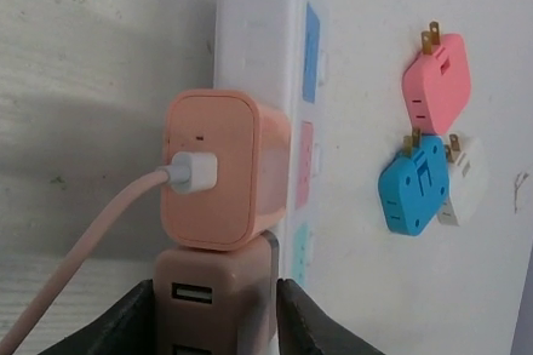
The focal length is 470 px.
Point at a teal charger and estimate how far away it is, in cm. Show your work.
Location: (413, 187)
Edges: (386, 222), (444, 148)
Size in pixels = √((444 - 386)² + (222 - 148)²) = 94 px
Physical size ≈ 7.0 cm
Distance from the camera = focal length × physical size / size in pixels = 470 × 7.0 / 94 = 35.0 cm
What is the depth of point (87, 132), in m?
0.179
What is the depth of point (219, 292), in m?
0.126
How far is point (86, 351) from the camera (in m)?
0.092
